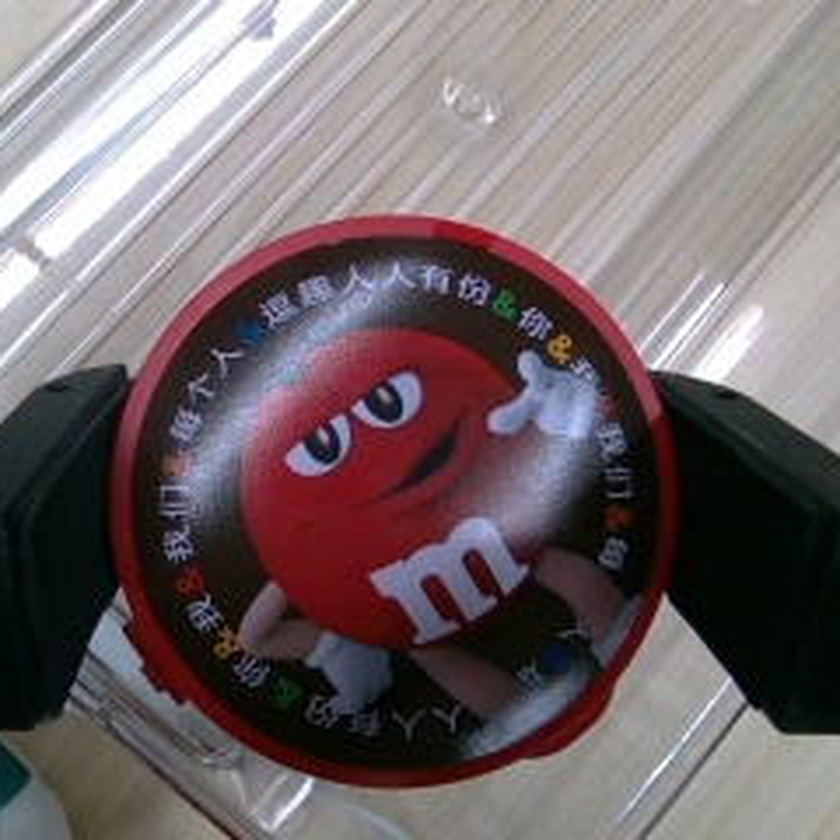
[request] Do you know how wide the round red candy tin is? (Unit: inches) Answer in a sentence.
[reply] The span of the round red candy tin from edge to edge is 2 inches.
[request] Along the viewing direction, how far away is the round red candy tin? (Unit: inches) Answer in a sentence.
[reply] The depth of the round red candy tin is 3 inches.
